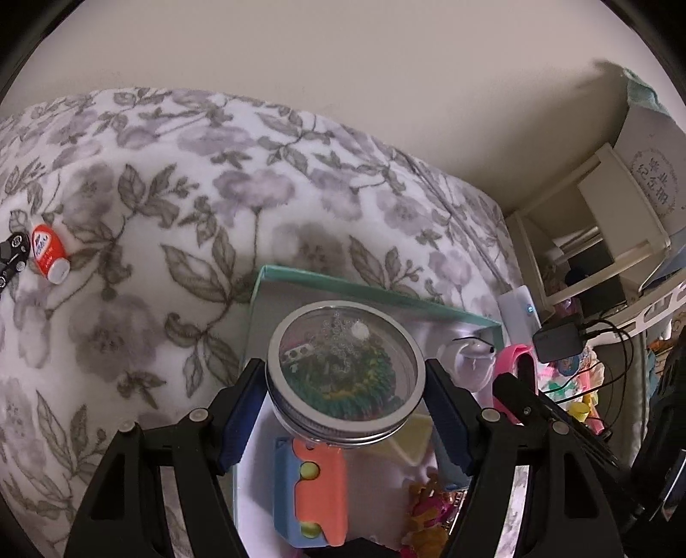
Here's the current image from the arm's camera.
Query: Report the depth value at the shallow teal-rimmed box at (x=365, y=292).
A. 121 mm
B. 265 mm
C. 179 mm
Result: C
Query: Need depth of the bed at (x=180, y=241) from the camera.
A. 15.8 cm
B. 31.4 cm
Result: A
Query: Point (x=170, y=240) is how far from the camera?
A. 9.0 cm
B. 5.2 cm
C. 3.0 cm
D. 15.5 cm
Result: D
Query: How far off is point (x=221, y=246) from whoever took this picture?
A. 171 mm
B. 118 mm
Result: A
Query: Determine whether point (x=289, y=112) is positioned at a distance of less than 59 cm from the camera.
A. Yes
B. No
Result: A
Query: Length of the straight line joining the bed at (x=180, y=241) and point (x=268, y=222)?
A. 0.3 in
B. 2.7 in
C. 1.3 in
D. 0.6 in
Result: B
